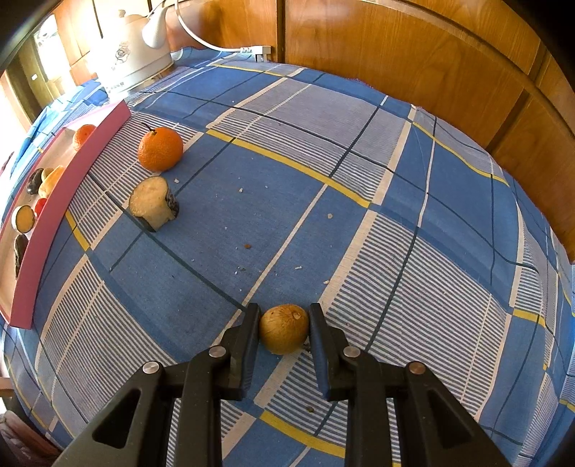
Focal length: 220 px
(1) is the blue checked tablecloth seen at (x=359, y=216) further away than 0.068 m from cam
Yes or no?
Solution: Yes.
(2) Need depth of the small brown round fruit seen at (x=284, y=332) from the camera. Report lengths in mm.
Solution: Approx. 103 mm.
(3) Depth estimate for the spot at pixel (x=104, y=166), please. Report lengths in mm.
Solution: Approx. 170 mm.
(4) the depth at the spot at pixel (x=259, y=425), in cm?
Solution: Approx. 9.5 cm.
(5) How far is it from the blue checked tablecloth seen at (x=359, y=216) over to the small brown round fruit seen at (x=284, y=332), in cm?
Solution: Approx. 9.6 cm.
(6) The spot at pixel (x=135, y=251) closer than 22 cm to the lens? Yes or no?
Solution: Yes.
